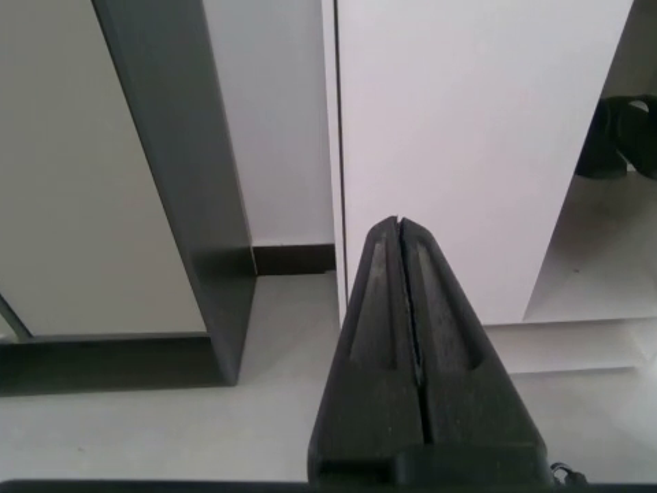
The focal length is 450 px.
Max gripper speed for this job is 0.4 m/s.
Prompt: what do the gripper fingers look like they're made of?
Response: Black plastic or rubber

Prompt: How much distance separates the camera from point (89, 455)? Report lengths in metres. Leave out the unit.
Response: 0.681

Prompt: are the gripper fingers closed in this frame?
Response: Yes, the two fingers are together.

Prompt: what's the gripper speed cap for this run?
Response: The gripper speed is capped at 0.4 m/s.

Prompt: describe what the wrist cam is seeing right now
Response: The view looks down past a closed black gripper toward a pale floor and some cabinet-like furniture. There's a grey-framed unit with a light panel on the left and a white panel in the middle. On the right is an open white compartment with a dark object on a shelf.

